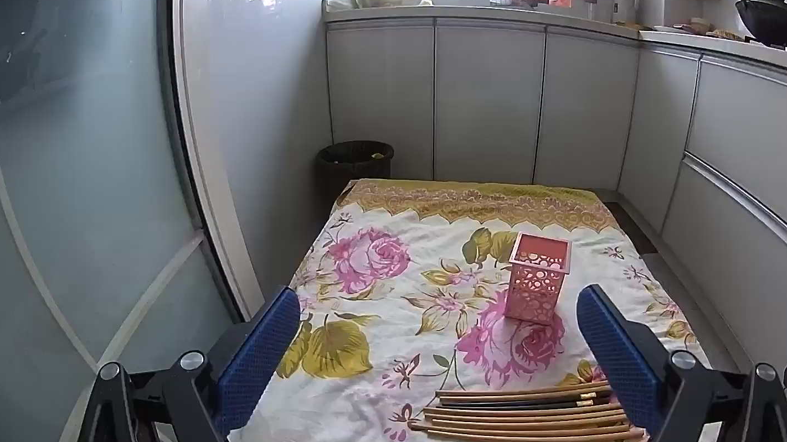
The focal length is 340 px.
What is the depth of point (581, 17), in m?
1.506
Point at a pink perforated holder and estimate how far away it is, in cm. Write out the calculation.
Position in the image: (540, 261)
Edge pixels: (529, 321), (544, 237)
Size in pixels = √((544 − 529)² + (321 − 237)²) = 85 px
True size ≈ 11.9 cm
Depth = focal length × true size / size in pixels = 340 × 11.9 / 85 = 47.6 cm
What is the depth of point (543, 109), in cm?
123.1
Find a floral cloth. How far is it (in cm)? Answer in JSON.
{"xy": [401, 283], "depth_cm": 51.7}
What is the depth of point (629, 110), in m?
1.213
